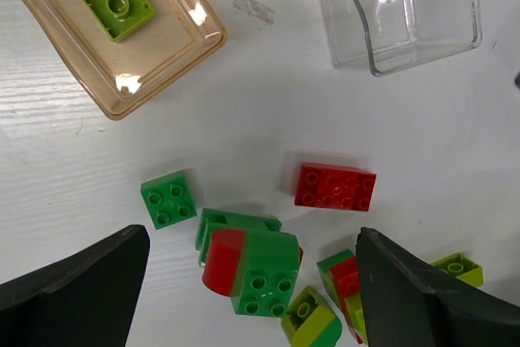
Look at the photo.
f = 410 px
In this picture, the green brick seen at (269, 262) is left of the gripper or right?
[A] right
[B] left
A
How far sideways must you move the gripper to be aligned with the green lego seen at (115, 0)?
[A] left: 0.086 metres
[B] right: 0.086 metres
A
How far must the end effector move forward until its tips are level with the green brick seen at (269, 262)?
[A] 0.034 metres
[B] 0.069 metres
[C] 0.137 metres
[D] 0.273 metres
A
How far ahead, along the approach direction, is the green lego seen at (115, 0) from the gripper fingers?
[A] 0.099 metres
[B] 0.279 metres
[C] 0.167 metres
C
